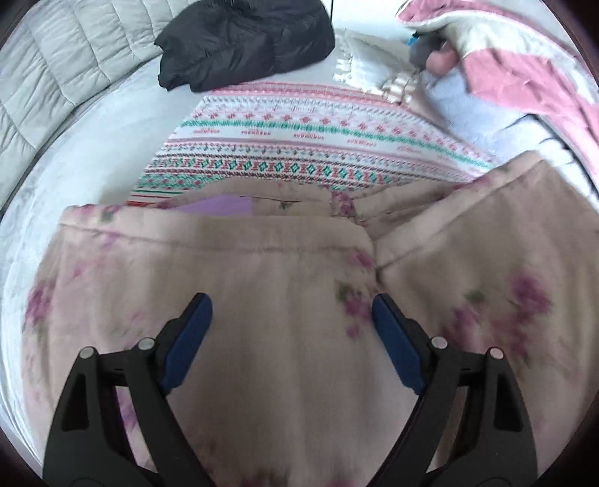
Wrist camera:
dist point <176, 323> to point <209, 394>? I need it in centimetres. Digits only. 3.9
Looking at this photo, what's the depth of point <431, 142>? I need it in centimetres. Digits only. 29.9
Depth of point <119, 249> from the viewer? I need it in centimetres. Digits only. 12.4
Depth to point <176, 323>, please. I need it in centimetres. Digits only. 7.9
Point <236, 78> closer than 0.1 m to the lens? No.
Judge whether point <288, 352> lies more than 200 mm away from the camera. No.
